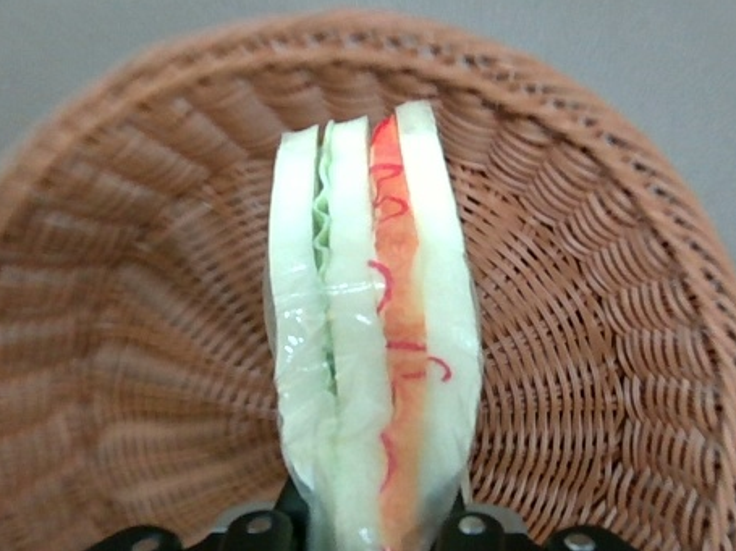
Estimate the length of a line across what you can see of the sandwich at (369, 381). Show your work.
Physical span: about 4.5 cm
Edge pixels: (277, 389), (482, 372)
Span in pixels = sqrt((482 - 277)^2 + (389 - 372)^2) = 206 px
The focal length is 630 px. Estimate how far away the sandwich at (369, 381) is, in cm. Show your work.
Distance = focal length * physical span / span in pixels = 630 * 4.5 / 206 = 13.8 cm
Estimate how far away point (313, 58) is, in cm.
19.8
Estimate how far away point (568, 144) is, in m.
0.204
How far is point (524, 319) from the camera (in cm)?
24.7
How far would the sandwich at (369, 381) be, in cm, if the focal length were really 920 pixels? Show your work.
Distance = focal length * physical span / span in pixels = 920 * 4.5 / 206 = 20.1 cm
